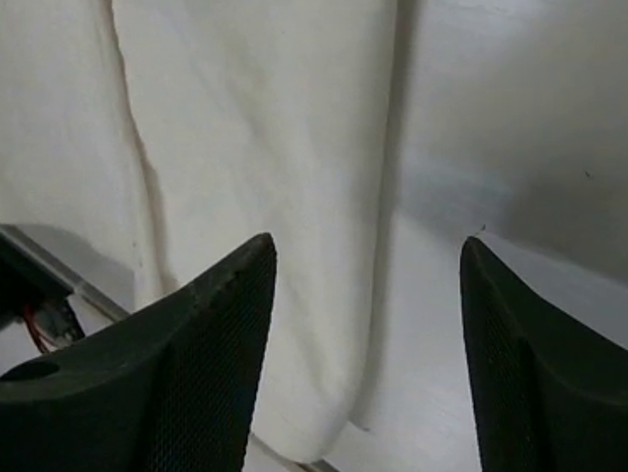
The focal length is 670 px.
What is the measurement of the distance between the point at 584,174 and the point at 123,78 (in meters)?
0.16

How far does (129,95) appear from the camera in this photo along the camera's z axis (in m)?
0.23

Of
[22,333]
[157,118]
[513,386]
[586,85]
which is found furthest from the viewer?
[22,333]

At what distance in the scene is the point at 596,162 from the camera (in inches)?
4.71

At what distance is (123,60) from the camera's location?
0.22m

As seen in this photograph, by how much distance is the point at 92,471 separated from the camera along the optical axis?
67 millimetres

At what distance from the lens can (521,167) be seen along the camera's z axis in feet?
0.44

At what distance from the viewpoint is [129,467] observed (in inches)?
2.97

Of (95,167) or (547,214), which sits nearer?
(547,214)

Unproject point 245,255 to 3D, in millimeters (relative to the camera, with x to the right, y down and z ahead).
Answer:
(-13, 4, 136)

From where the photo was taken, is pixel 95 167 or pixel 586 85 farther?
pixel 95 167

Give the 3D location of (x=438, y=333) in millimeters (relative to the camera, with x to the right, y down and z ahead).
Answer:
(35, 27, 189)

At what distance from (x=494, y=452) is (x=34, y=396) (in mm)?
64

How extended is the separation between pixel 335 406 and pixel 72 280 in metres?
0.24

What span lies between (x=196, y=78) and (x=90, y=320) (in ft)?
0.86

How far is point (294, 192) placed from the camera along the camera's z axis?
196mm

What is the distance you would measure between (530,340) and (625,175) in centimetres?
4.8

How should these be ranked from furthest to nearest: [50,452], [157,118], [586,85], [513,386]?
[157,118] → [586,85] → [513,386] → [50,452]

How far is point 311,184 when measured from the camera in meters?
0.19

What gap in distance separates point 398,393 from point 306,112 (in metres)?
0.10

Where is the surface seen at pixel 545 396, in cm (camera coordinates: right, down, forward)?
(2.4, 1.7, 6.8)

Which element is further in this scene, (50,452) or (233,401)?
(233,401)

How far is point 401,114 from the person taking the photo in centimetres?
14.8
